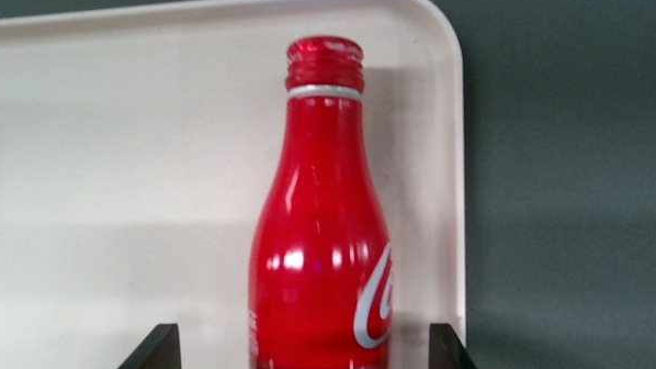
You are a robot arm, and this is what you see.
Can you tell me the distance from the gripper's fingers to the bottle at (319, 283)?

0.025m

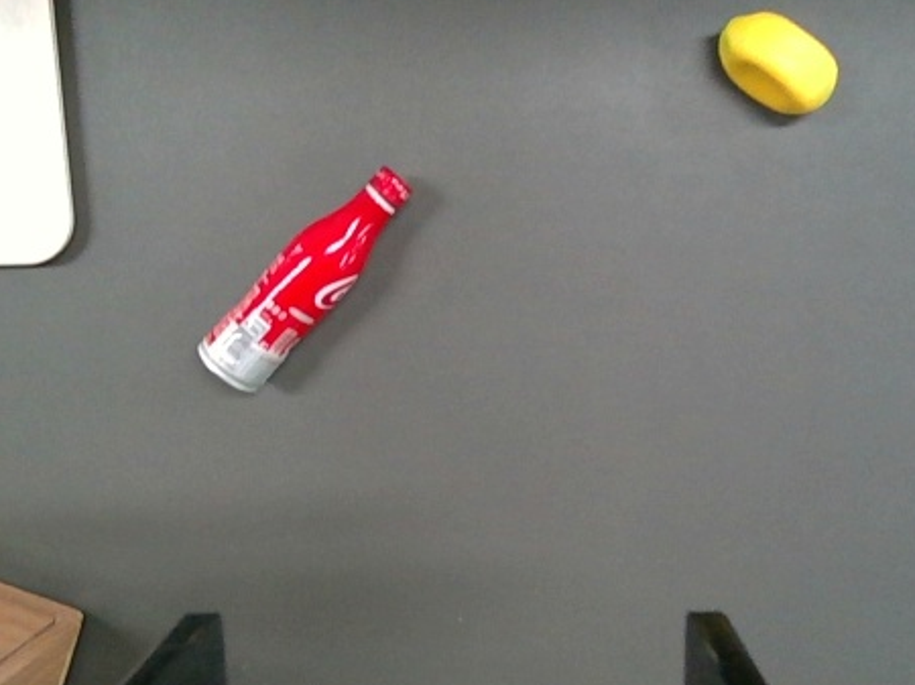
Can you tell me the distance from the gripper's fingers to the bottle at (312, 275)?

0.415m

